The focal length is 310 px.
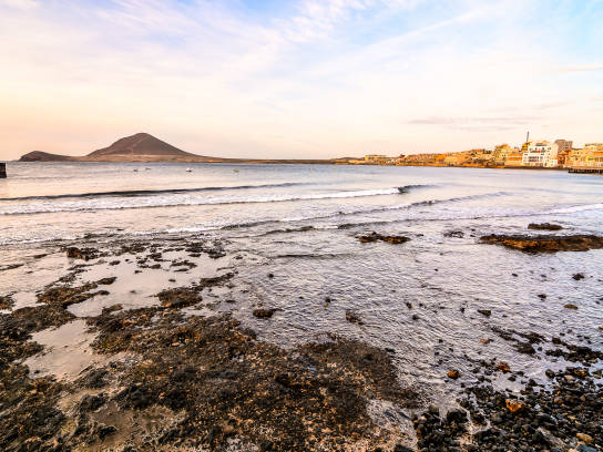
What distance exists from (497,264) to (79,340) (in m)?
13.3

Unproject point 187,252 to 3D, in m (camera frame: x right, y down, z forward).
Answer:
(-4.66, 1.08, 12.60)

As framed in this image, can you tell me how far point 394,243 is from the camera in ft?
49.1

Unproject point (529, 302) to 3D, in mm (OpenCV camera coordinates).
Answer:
(6164, 2093, 8526)

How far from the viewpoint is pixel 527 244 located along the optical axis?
47.1ft

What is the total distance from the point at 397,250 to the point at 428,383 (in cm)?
885

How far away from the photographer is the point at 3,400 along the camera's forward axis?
176 inches

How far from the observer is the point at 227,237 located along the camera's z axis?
1530 cm

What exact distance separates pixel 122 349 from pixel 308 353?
11.7ft

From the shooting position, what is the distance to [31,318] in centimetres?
687

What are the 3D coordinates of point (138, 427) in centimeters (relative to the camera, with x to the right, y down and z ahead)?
(-219, 270, 410)

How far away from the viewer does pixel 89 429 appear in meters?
4.02

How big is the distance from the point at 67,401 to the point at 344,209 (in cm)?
2265

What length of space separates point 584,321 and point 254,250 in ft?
34.2

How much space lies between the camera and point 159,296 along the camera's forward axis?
27.3ft

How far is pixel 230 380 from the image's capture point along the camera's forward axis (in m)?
5.02

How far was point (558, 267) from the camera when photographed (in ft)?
38.2

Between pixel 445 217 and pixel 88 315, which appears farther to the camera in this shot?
pixel 445 217

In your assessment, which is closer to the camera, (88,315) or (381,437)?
(381,437)

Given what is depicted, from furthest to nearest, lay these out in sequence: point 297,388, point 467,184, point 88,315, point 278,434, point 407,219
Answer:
point 467,184 > point 407,219 > point 88,315 > point 297,388 > point 278,434

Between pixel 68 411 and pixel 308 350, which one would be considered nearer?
pixel 68 411

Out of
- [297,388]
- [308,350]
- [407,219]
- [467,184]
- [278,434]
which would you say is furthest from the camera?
[467,184]

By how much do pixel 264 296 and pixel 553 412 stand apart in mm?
6230
